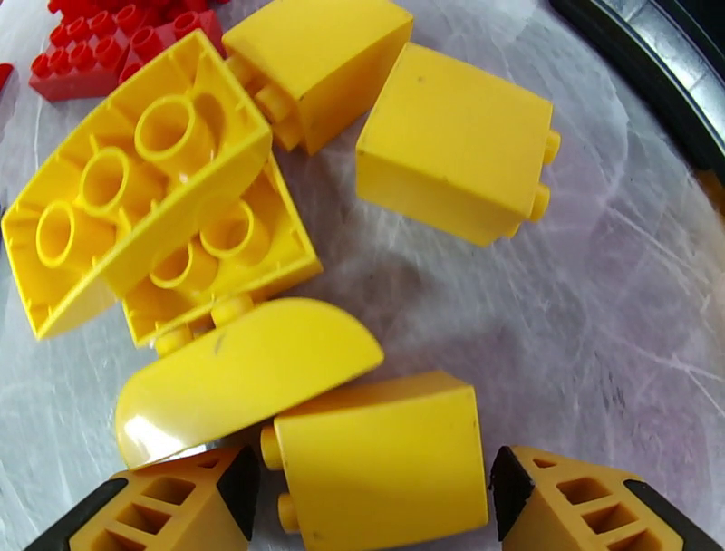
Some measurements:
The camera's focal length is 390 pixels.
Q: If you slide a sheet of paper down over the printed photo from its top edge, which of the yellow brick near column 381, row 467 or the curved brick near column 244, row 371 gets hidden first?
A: the curved brick
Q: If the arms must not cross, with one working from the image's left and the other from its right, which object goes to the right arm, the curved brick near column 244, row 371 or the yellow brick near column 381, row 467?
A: the yellow brick
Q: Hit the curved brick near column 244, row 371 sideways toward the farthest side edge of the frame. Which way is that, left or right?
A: right
